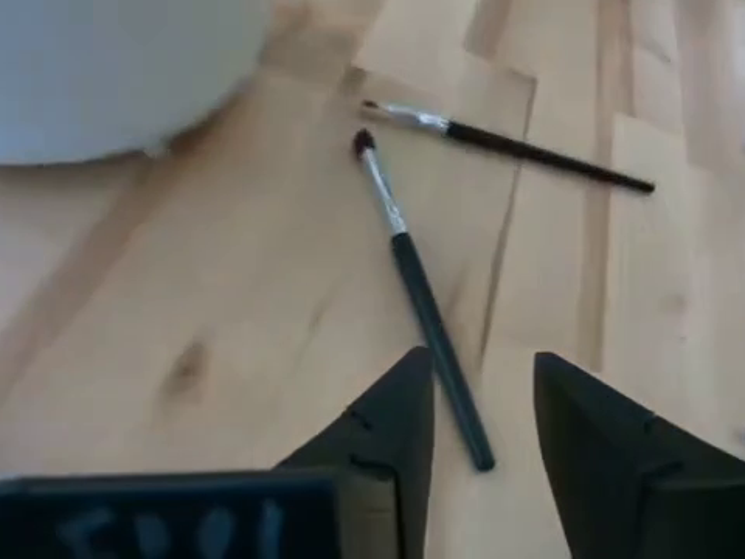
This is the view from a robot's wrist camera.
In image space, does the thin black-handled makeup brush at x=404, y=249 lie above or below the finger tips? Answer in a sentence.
In the picture, the thin black-handled makeup brush at x=404, y=249 is above the finger tips.

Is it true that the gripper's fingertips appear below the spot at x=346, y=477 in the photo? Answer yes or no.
No.

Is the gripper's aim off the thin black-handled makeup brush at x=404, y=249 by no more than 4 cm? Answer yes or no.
yes

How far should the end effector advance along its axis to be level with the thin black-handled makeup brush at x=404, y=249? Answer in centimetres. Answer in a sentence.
In the pointing direction, the distance still to close between the jaws and the thin black-handled makeup brush at x=404, y=249 is 7.5 cm.

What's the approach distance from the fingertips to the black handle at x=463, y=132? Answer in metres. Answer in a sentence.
The black handle at x=463, y=132 lies ahead of the gripper tips, along the gripper axis, by 0.130 m.

